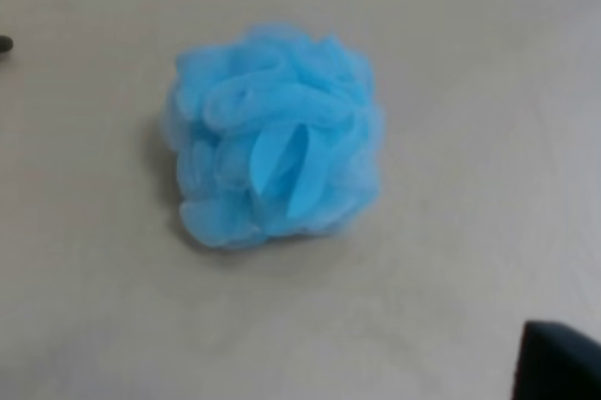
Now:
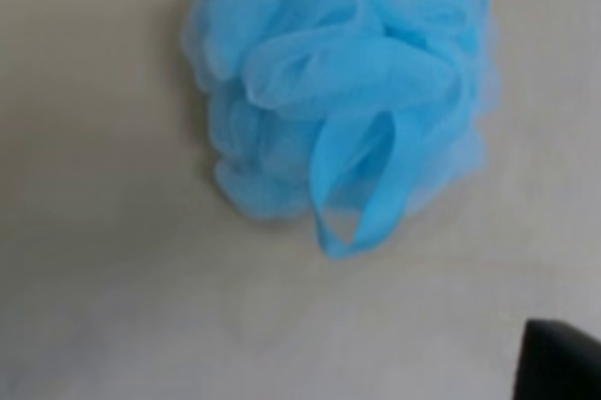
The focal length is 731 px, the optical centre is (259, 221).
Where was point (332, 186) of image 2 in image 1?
[268, 185]
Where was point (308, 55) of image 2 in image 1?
[247, 90]
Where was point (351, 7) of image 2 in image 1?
[277, 61]
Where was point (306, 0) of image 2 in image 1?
[245, 64]
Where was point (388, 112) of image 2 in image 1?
[305, 125]
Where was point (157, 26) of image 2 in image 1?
[136, 132]
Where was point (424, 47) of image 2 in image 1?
[328, 92]
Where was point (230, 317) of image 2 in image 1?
[188, 328]
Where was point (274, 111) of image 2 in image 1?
[222, 131]
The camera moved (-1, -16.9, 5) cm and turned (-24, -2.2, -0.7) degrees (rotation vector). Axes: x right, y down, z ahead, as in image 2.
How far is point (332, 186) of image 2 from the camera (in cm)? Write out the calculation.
Same point in image 1: (268, 185)
Lens distortion: small
With the camera's turn undone = (268, 185) rotated by (24, 2.2, 0.7) degrees = (302, -149)
Parallax in y = -149 - 186 = -335 px
Pixels from centre = -149 - 221 = -370 px
Depth = (focal length * move down - pixels from centre * move ahead) / parallax = (731 * (-16.9) - (-370) * 5) / (-335) = (-12353.9 - (-1850)) / (-335) = -10503.9 / (-335) = 31.4 cm
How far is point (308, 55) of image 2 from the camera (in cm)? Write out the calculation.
Same point in image 1: (247, 90)
Lens distortion: small
With the camera's turn undone = (247, 90) rotated by (24, 2.2, 0.7) degrees = (280, -275)
Parallax in y = -275 - 55 = -330 px
Pixels from centre = -275 - 221 = -496 px
Depth = (focal length * move down - pixels from centre * move ahead) / parallax = (731 * (-16.9) - (-496) * 5) / (-330) = (-12353.9 - (-2480)) / (-330) = -9873.9 / (-330) = 29.9 cm
